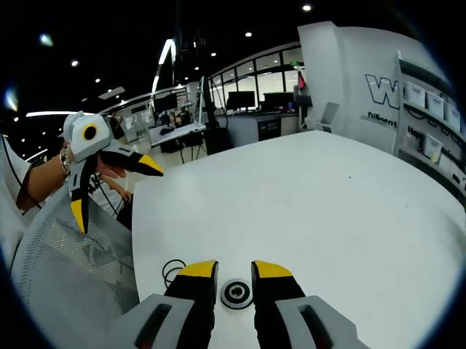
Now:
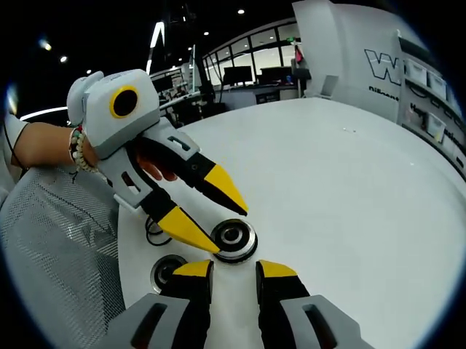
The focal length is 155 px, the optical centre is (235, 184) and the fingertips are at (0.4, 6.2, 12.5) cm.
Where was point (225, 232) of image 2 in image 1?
[232, 289]
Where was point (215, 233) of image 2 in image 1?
[224, 289]
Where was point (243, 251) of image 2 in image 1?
[244, 303]
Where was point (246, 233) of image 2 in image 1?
[247, 291]
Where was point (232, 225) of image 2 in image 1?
[237, 284]
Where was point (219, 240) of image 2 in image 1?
[227, 294]
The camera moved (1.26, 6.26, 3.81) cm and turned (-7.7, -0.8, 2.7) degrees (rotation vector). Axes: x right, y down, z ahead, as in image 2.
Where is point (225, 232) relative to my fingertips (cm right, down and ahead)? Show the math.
Match in image 1: (232, 289)
Lens distortion: too large to triangulate
Depth by eye: about 13.6 cm
Right of the camera = (x - centre x) * depth / focal length = (225 - 235) * 13.6 / 155 = -0.9 cm
Down from the camera = (y - centre y) * depth / focal length = (232 - 184) * 13.6 / 155 = 4.2 cm
From the fingertips = (right, down, depth) - fingertips = (-0.9, 4.2, 13.6) - (0.4, 6.2, 12.5) = (-1.3, -2.0, 1.1) cm
Is that point where the fingertips would close? no
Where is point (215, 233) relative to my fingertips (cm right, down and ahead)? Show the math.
Match in image 1: (224, 289)
Lens distortion: too large to triangulate
Depth by eye: about 13.7 cm
Right of the camera: about -1.8 cm
Down from the camera: about 4.5 cm
From the fingertips = (right, down, depth) - fingertips = (-1.8, 4.5, 13.7) - (0.4, 6.2, 12.5) = (-2.2, -1.7, 1.2) cm
Is that point where the fingertips would close? maybe
